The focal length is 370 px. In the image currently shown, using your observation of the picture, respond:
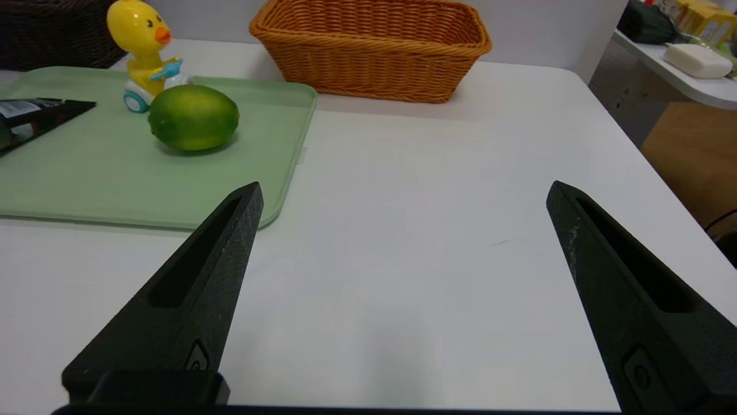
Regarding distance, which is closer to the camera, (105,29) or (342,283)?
(342,283)

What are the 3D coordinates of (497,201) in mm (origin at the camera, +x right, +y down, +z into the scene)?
(123, -9, 365)

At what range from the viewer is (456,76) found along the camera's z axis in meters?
0.462

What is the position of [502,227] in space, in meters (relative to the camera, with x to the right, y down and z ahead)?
(0.119, 0.016, 0.339)

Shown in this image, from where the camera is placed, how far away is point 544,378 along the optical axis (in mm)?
239

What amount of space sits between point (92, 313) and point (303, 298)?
0.472 ft

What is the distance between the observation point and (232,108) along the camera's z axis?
1.244ft

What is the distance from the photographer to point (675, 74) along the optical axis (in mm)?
636

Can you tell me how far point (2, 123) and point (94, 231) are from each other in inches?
6.64

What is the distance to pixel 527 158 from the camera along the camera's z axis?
42.2 centimetres

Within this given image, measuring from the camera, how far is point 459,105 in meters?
0.506

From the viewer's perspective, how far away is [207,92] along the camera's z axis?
36.5 centimetres

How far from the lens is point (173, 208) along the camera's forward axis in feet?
1.089

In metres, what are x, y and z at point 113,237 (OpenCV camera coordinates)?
(-0.212, 0.023, 0.304)

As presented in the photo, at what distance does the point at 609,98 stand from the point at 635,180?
25.90 inches

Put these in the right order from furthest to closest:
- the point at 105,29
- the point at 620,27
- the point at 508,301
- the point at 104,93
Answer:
the point at 620,27, the point at 105,29, the point at 104,93, the point at 508,301

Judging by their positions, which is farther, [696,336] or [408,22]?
[408,22]

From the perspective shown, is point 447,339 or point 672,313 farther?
point 447,339

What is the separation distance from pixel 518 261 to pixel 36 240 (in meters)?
0.393

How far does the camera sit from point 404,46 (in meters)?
0.422

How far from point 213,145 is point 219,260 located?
33.4 centimetres

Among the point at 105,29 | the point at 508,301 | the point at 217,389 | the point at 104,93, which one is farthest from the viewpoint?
the point at 105,29

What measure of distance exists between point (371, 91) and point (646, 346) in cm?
46.7
